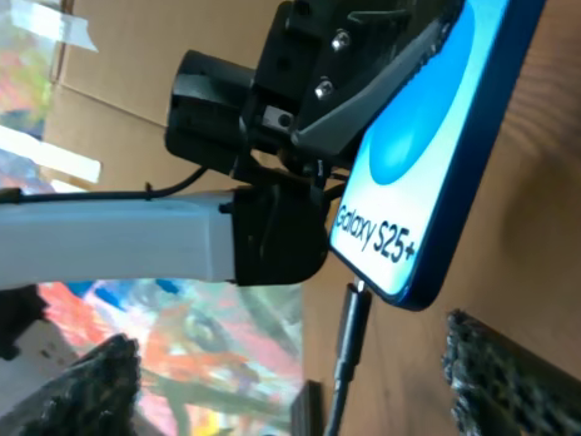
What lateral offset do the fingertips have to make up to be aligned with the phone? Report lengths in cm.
Right by 3.7cm
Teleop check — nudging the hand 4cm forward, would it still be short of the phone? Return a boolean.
False
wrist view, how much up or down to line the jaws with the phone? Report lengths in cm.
Up by 4.7cm
